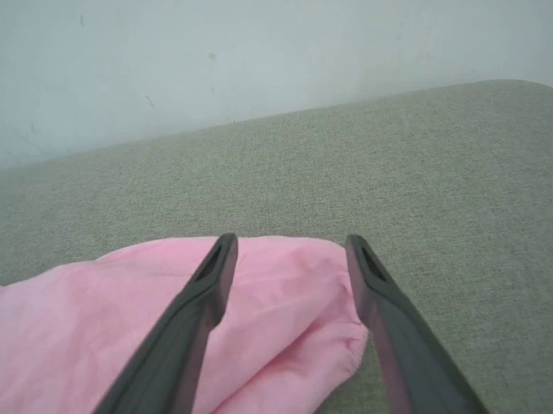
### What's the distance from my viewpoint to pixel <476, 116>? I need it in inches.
11.2 in.

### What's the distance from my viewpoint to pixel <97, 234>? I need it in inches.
10.1 in.

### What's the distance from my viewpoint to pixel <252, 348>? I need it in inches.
5.4 in.

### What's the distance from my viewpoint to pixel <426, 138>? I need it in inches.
10.6 in.

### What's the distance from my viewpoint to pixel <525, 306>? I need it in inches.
6.3 in.

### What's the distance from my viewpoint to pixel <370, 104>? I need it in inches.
13.1 in.

